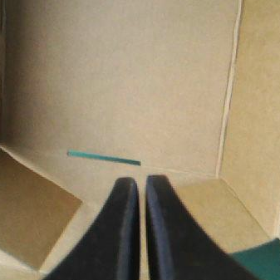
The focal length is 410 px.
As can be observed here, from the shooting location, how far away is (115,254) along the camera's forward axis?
0.263 feet

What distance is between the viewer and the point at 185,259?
0.078 meters

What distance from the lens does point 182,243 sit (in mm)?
83

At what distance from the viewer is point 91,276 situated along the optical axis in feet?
0.240

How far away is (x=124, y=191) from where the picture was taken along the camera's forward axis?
0.353 feet

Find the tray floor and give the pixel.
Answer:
(124, 45)

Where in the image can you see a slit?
(104, 158)

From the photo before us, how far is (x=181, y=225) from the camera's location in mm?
91

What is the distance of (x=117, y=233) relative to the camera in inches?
3.47

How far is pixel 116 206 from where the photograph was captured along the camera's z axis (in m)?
0.099
